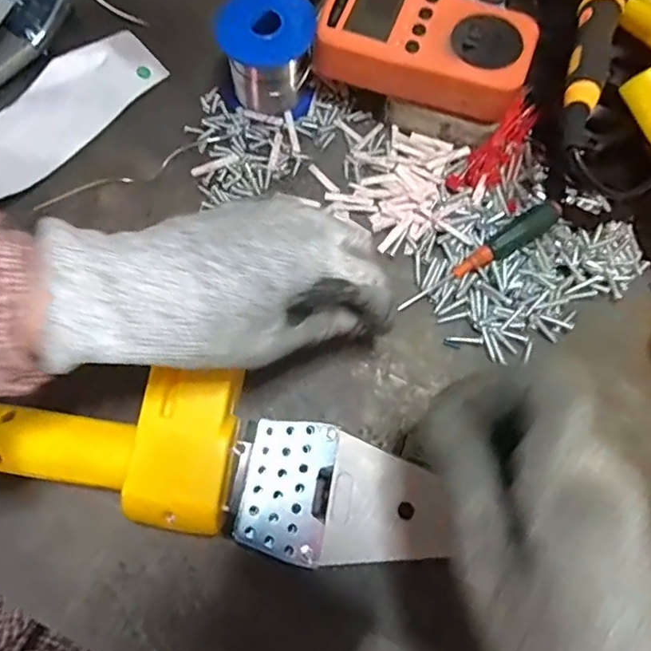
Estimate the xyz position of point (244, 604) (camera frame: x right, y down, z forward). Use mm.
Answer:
(-44, 151, 302)

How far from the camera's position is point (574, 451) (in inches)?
7.11

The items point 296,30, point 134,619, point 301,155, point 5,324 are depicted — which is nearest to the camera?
point 5,324

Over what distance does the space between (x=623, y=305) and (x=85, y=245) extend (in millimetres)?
314

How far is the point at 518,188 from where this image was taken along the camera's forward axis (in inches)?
13.99

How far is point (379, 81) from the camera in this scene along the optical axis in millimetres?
337

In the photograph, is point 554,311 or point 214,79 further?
point 214,79

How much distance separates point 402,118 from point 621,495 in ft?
0.882

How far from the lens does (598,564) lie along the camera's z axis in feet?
0.569

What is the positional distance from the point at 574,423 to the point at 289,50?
0.887ft

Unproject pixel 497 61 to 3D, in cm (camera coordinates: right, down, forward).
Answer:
(10.1, -15.5, 31.9)

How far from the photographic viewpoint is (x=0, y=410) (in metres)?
0.279

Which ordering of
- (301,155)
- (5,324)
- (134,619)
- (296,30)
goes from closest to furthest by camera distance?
(5,324) → (134,619) → (296,30) → (301,155)

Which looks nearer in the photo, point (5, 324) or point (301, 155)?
point (5, 324)

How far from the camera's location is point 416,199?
1.177ft

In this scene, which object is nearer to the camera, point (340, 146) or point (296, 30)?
point (296, 30)

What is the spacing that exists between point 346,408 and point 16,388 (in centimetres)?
17.9

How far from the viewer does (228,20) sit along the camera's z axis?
0.339m

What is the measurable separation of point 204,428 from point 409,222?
0.184m

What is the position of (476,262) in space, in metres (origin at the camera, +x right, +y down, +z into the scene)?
(0.093, -0.040, 0.343)

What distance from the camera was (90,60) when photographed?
0.370 m

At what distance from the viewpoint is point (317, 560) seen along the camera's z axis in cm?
28.1

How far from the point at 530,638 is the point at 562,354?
0.200 meters
